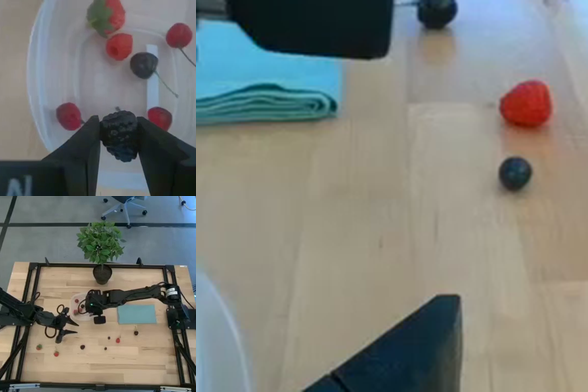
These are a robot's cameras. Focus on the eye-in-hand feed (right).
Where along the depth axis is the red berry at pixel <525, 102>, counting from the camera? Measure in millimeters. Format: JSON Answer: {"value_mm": 330}
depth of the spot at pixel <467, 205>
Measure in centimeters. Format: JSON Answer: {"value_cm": 29.8}
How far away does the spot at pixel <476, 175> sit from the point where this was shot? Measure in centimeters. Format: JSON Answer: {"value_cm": 31.4}
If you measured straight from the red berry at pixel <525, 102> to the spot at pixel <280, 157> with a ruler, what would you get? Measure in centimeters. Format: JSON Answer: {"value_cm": 12.4}
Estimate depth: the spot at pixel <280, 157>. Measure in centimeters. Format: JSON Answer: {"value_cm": 33.3}
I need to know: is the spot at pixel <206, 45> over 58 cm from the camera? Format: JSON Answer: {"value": false}
